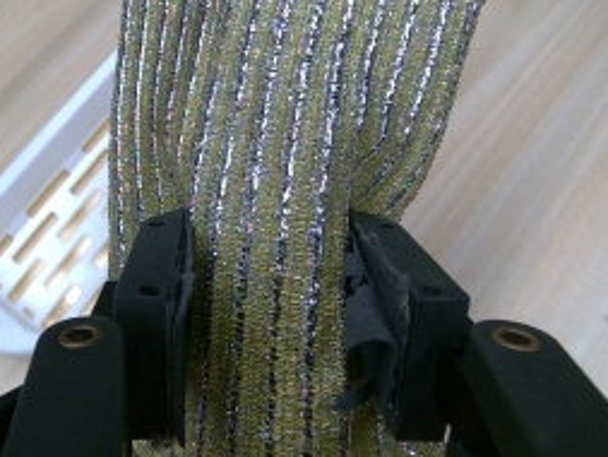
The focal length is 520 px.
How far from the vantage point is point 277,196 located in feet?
0.305

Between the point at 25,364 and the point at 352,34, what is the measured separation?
0.153m

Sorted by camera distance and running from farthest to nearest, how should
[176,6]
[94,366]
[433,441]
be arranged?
1. [176,6]
2. [433,441]
3. [94,366]

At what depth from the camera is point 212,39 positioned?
0.103 meters

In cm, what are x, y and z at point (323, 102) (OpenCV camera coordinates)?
(0.3, -2.3, 9.6)

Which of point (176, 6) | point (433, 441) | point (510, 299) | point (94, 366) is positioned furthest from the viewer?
point (510, 299)

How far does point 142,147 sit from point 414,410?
0.075 metres

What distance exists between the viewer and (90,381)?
5.9 cm

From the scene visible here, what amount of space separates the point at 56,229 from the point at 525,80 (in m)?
0.178

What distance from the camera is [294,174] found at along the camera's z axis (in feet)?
0.308

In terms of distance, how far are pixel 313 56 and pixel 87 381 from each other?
0.224ft

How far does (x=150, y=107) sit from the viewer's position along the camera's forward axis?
112 millimetres

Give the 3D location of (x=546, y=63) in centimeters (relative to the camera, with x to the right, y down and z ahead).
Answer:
(8.7, -6.0, 20.6)

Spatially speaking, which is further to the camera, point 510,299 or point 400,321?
point 510,299

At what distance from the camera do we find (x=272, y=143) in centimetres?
9.5

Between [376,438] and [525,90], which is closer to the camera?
[376,438]

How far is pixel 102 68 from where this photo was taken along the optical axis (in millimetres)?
192

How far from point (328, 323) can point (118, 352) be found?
37mm

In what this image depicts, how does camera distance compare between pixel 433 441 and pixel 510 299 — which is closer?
pixel 433 441

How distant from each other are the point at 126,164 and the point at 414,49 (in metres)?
0.065

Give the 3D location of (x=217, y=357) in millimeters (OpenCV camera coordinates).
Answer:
(-15, 23, 90)

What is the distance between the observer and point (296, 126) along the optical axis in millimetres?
96

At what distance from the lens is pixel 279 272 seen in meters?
0.090
